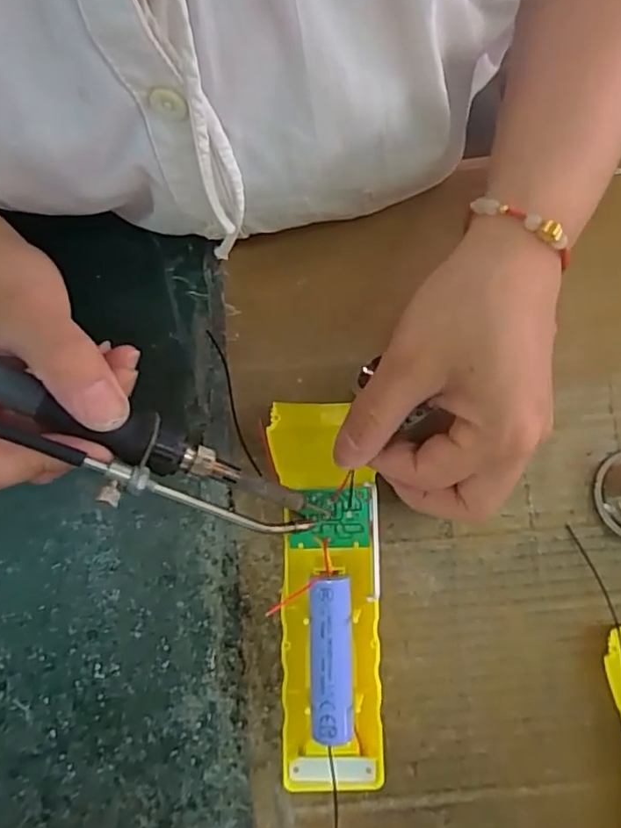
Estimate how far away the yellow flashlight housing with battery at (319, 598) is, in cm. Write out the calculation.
Edge pixels: (319, 404), (336, 791)
Physical size ~ 16.4 cm
Size in the image = sqrt((336 - 319)**2 + (791 - 404)**2) = 387 px
Focal length ~ 610 px
Distance from the camera = focal length * physical size / size in the image = 610 * 16.4 / 387 = 25.9 cm
